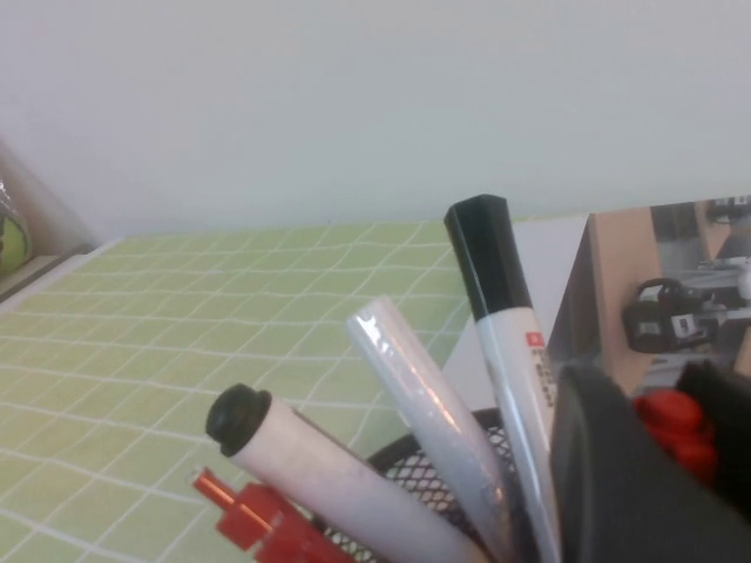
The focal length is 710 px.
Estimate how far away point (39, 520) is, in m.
0.379
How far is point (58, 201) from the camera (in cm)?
86.5
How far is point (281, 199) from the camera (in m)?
0.663
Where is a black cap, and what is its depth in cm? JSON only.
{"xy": [499, 306], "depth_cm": 16.3}
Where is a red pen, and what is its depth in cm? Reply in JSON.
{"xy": [258, 516], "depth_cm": 13.3}
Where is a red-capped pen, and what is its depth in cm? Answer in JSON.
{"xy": [667, 426], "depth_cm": 9.1}
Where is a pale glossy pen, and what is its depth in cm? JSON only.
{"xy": [411, 387], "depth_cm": 14.6}
